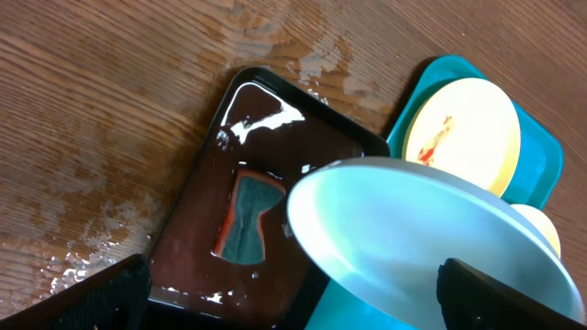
the surface at [302, 280]/the surface at [138, 251] closer to camera: surface at [138, 251]
the surface at [341, 291] distance from lens (cm): 38.3
the surface at [118, 269] / the surface at [155, 92] distance (cm): 23.7
the surface at [118, 269] depth from viewpoint (cm): 8.0
